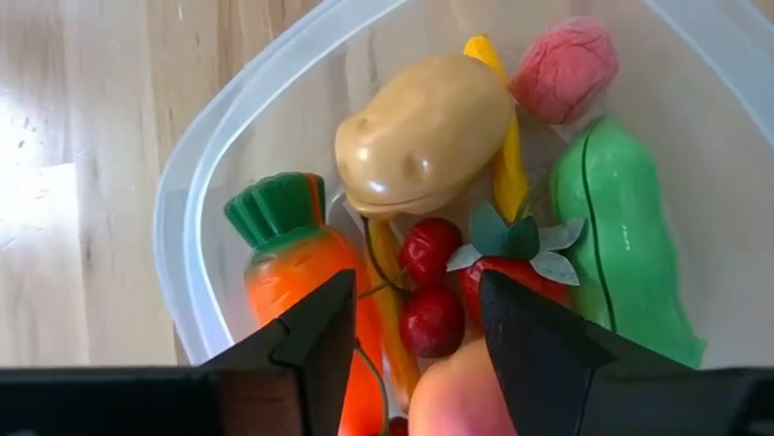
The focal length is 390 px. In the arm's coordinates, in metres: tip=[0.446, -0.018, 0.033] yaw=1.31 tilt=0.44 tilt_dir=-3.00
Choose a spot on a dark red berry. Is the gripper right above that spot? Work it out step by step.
Dark red berry: at (433, 313)
Spot straight below the gripper: (431, 282)
Offset right in the image ~ 0.001 m
Offset up in the image ~ -0.010 m
Image right, in the arm's axes = (cos(yaw), sin(yaw)) = (cos(1.31), sin(1.31)) = (0.258, 0.966)
Image up, in the arm's axes = (-sin(yaw), cos(yaw)) = (-0.966, 0.258)
Move = offset right * image right + offset up * image up = 0.001 * (0.258, 0.966) + (-0.010) * (-0.966, 0.258) = (0.010, -0.002) m
Target = tip + move = (0.446, -0.018) + (0.010, -0.002) = (0.456, -0.020) m
Distance to move = sqrt(0.010**2 + (-0.002)**2) = 0.010 m
Lined up (within 0.02 m)? 0.010 < 0.02, so yes
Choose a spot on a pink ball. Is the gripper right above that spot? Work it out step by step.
Pink ball: at (569, 68)
Spot straight below the gripper: (431, 282)
Offset right in the image ~ 0.043 m
Offset up in the image ~ 0.066 m
Image right, in the arm's axes = (cos(yaw), sin(yaw)) = (cos(1.31), sin(1.31)) = (0.258, 0.966)
Image up, in the arm's axes = (-sin(yaw), cos(yaw)) = (-0.966, 0.258)
Move = offset right * image right + offset up * image up = 0.043 * (0.258, 0.966) + 0.066 * (-0.966, 0.258) = (-0.053, 0.059) m
Target = tip + move = (0.446, -0.018) + (-0.053, 0.059) = (0.393, 0.041) m
Distance to move = sqrt((-0.053)**2 + 0.059**2) = 0.079 m
Lined up (within 0.02 m)? 0.079 >= 0.02, so no
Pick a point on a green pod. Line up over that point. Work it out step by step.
Green pod: at (606, 191)
Spot straight below the gripper: (431, 282)
Offset right in the image ~ 0.052 m
Offset up in the image ~ 0.027 m
Image right, in the arm's axes = (cos(yaw), sin(yaw)) = (cos(1.31), sin(1.31)) = (0.258, 0.966)
Image up, in the arm's axes = (-sin(yaw), cos(yaw)) = (-0.966, 0.258)
Move = offset right * image right + offset up * image up = 0.052 * (0.258, 0.966) + 0.027 * (-0.966, 0.258) = (-0.013, 0.057) m
Target = tip + move = (0.446, -0.018) + (-0.013, 0.057) = (0.433, 0.039) m
Distance to move = sqrt((-0.013)**2 + 0.057**2) = 0.058 m
Lined up to begin with (within 0.02 m)? 0.058 >= 0.02, so no
